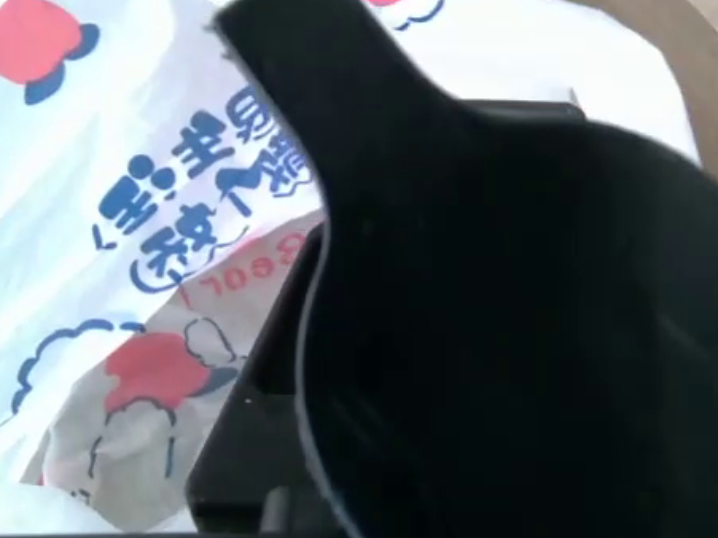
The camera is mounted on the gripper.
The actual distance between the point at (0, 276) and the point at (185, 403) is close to 3.8 inches.
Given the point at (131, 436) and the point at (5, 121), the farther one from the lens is the point at (131, 436).
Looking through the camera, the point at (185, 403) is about 9.4 inches away.
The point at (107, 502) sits 8.8 inches from the camera.
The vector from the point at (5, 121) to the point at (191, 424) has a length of 5.7 inches.
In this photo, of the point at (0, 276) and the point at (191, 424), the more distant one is the point at (191, 424).
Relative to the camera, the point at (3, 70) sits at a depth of 5.8 inches.
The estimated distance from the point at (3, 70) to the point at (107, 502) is 6.8 inches.
